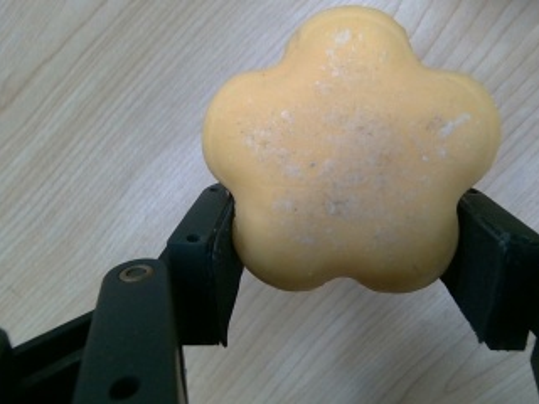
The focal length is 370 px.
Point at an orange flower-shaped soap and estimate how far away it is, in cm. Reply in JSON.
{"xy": [352, 133], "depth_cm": 6.3}
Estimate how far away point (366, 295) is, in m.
0.155
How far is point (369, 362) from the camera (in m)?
0.160
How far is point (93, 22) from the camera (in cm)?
14.6
